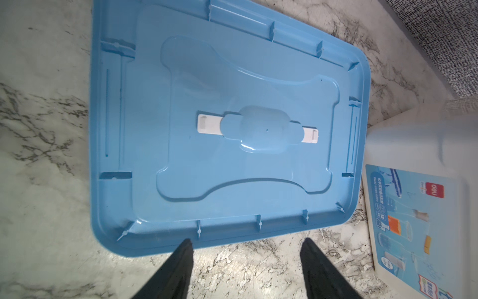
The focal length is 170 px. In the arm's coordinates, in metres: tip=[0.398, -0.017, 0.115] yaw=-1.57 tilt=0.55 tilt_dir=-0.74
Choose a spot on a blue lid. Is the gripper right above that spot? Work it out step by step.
Blue lid: pixel (229, 104)
Spot straight below the gripper: (209, 195)
Offset right in the picture ≈ 0.024 m
Offset up in the picture ≈ 0.096 m
Picture right, in the arm's axes = (cos(yaw), sin(yaw)) = (cos(-1.57), sin(-1.57)) = (0.001, -1.000)
Picture up, in the arm's axes = (-sin(yaw), cos(yaw)) = (1.000, 0.001)
Move = offset right × picture right + offset up × picture up = 0.024 × (0.001, -1.000) + 0.096 × (1.000, 0.001) = (0.096, -0.024) m
Target = tip + move = (0.398, -0.017) + (0.096, -0.024) = (0.494, -0.041) m
Length of the move = √(0.096² + (-0.024)²) = 0.099 m
Lined up (within 0.02 m)? 0.099 ≥ 0.02, so no
